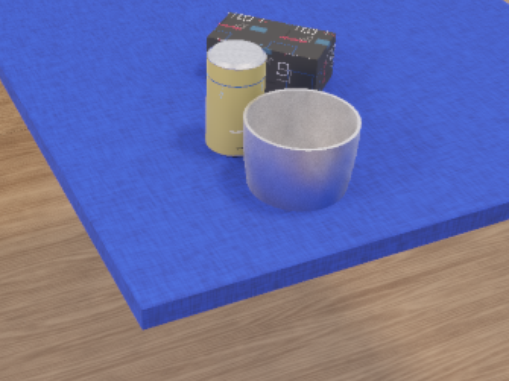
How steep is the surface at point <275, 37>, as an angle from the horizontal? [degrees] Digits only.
0
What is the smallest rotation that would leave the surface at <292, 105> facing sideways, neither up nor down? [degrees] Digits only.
2
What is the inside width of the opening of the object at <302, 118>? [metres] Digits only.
0.12
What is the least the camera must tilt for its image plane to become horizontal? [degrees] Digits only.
54
